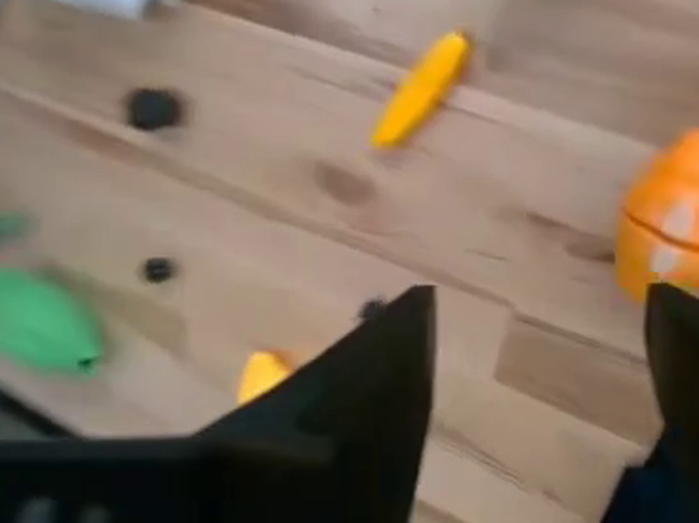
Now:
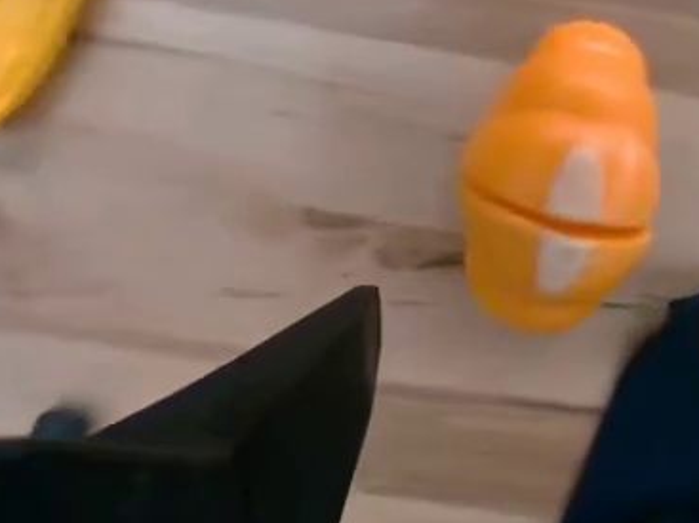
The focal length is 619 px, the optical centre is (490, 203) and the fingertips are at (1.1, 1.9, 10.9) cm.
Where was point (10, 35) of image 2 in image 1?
[410, 101]
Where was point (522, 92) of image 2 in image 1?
[662, 166]
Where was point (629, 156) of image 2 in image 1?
out of view
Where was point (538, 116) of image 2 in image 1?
[667, 181]
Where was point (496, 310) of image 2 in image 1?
[627, 284]
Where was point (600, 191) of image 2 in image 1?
[692, 224]
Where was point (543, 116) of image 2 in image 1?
[670, 181]
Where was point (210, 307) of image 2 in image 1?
[465, 258]
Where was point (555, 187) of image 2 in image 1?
[667, 219]
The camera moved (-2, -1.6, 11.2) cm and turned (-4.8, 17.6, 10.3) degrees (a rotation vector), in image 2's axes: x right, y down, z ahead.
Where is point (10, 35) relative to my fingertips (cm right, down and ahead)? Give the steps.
In image 1: (410, 101)
Lens distortion: small
Corrected for the turn = (410, 101) rotated by (4.8, -17.6, -10.3) degrees = (174, 70)
Shift in x = 174 - 10 = 164 px
Pixels from centre = 174 - 490 = -316 px
Depth = (focal length · move right - pixels from centre · move ahead) / shift = (619 · (-2) - (-316) · 11.2) / 164 = (-1238 - (-3539.2)) / 164 = 2301.2 / 164 = 14.0 cm
Right of the camera ≈ -11.0 cm
Down from the camera ≈ -3.9 cm
From the fingertips = (right, down, depth) - fingertips = (-11.0, -3.9, 14.0) - (1.1, 1.9, 10.9) = (-12.1, -5.8, 3.1) cm
Would the fingertips close on that exact spot? no
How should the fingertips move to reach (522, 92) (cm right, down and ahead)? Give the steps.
In image 1: (662, 166)
Lens distortion: small
Corrected for the turn = (662, 166) rotated by (4.8, -17.6, -10.3) degrees = (456, 103)
Shift in x = 456 - 522 = -66 px
Pixels from centre = 456 - 490 = -34 px
Depth = (focal length · move right - pixels from centre · move ahead) / shift = (619 · (-2) - (-34) · 11.2) / (-66) = (-1238 - (-380.8)) / (-66) = -857.2 / (-66) = 13.0 cm
Right of the camera = (x - centre x) · depth / focal length = (522 - 490) · 13.0 / 619 = 0.7 cm
Down from the camera = (y - centre y) · depth / focal length = (92 - 203) · 13.0 / 619 = -2.3 cm
From the fingertips = (right, down, depth) - fingertips = (0.7, -2.3, 13.0) - (1.1, 1.9, 10.9) = (-0.4, -4.2, 2.1) cm
Would the fingertips close on that exact spot? no
